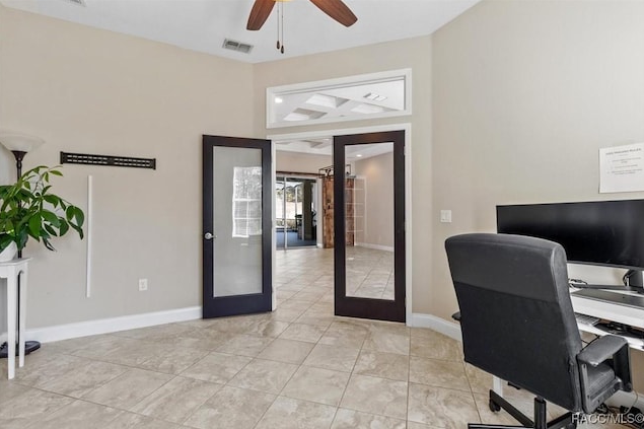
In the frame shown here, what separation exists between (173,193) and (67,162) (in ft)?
3.33

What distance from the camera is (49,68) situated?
3.03 metres

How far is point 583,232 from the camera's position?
1.90 m

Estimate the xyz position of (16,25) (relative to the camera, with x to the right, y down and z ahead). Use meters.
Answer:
(-2.94, -1.82, 2.92)

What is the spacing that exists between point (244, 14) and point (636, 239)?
3.57 metres

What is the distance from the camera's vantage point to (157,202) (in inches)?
137

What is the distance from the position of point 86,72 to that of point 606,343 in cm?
461

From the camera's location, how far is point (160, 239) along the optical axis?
11.5ft

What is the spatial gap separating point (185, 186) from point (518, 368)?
355cm

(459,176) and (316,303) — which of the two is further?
(316,303)

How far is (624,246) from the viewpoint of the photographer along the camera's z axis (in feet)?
5.72

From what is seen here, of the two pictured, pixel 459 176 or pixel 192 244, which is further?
pixel 192 244

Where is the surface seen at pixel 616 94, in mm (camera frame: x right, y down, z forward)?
(1908, -776, 1957)

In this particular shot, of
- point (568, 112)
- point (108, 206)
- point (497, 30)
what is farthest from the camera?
point (108, 206)

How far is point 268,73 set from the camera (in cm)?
389

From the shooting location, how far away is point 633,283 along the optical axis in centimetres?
183

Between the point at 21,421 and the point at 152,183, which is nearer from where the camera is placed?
the point at 21,421

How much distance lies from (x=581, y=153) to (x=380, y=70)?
216cm

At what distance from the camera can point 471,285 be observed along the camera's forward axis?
152 centimetres

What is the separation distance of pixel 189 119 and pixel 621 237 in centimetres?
404

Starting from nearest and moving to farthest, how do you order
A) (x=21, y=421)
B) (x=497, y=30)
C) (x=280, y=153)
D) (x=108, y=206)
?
(x=21, y=421) < (x=497, y=30) < (x=108, y=206) < (x=280, y=153)

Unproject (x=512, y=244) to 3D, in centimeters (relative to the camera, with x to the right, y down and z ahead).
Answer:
(81, 13, 128)

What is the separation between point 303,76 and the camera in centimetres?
376
